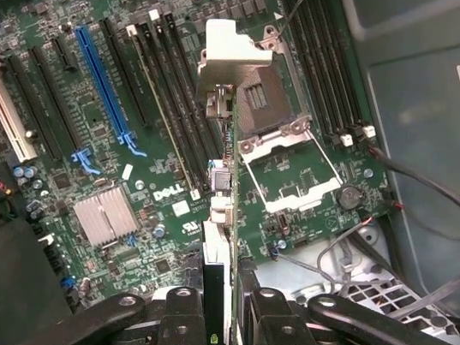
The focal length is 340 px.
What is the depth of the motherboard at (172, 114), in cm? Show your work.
Real size ≈ 30.7 cm
Endpoints: (10, 167), (353, 57)
Size in the image = √((353 - 10)² + (167 - 57)²) = 360 px
Distance = focal length · real size / size in the image = 340 · 30.7 / 360 = 29.0 cm
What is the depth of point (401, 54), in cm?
23.4
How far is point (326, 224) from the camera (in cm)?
31.1
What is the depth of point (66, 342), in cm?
8.2
